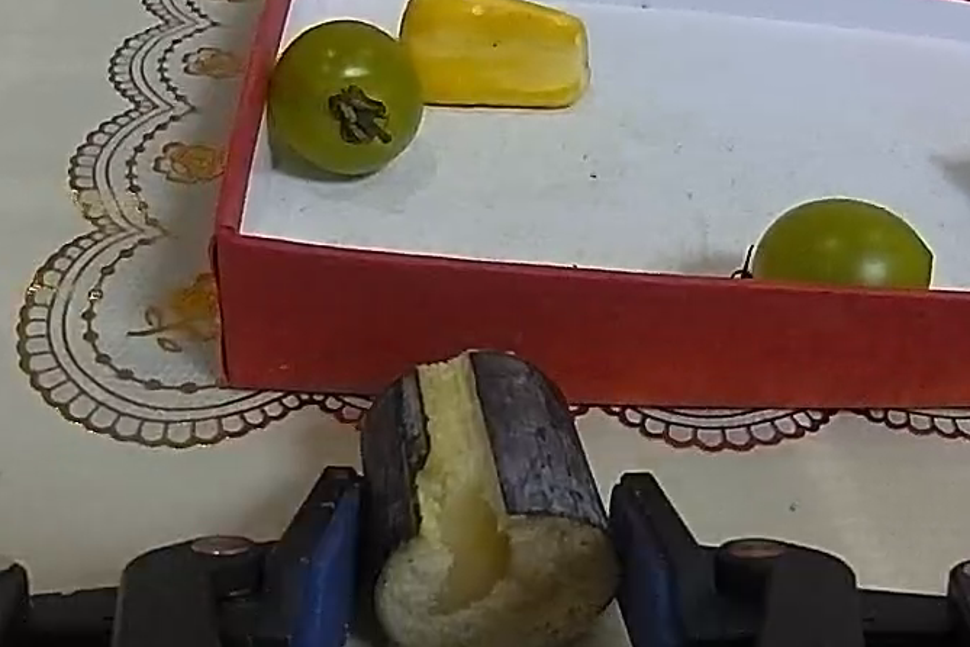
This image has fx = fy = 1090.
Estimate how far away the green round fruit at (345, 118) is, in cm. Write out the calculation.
Physical size ≈ 3.4 cm
Edges: (345, 21), (345, 176)
Apparent size = 176 - 21 = 155 px
Distance from the camera = focal length * physical size / apparent size = 1090 * 3.4 / 155 = 23.9 cm
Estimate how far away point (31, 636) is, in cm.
8.9
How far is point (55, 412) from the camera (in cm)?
18.1
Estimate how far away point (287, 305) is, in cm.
17.9
